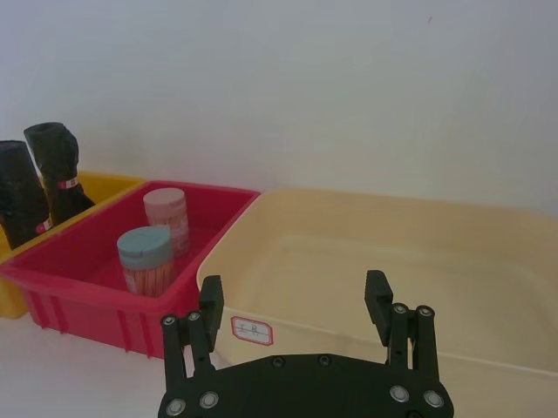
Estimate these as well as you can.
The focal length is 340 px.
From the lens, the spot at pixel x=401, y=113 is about 0.398 m away.
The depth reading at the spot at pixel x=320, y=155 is 0.447 m.
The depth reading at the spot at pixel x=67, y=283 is 0.289 m.
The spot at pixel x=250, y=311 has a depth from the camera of 0.363 m.
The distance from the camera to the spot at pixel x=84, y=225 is 0.389 m.
